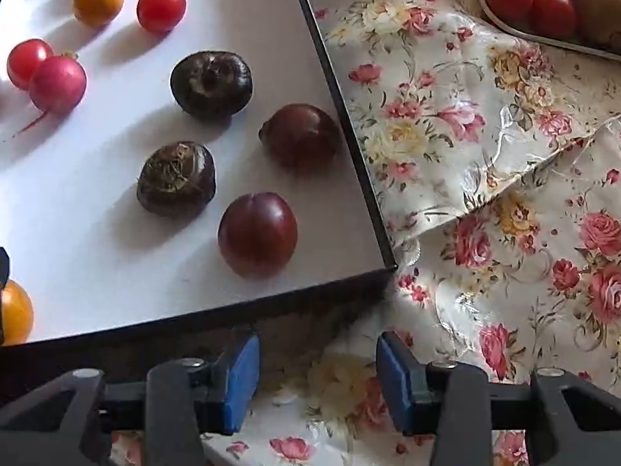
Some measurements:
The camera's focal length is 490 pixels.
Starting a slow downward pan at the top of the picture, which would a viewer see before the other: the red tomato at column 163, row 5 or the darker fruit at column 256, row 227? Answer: the red tomato
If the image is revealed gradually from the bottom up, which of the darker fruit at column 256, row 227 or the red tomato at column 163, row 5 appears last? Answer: the red tomato
